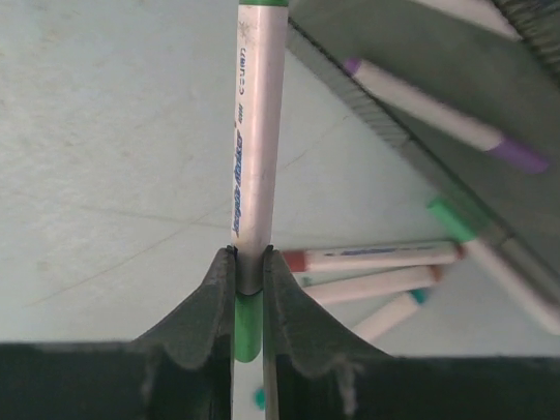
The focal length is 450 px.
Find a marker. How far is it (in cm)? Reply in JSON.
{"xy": [392, 90], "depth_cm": 24.1}
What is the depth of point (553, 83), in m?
0.236
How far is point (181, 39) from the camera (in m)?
0.244
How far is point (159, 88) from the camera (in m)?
0.249
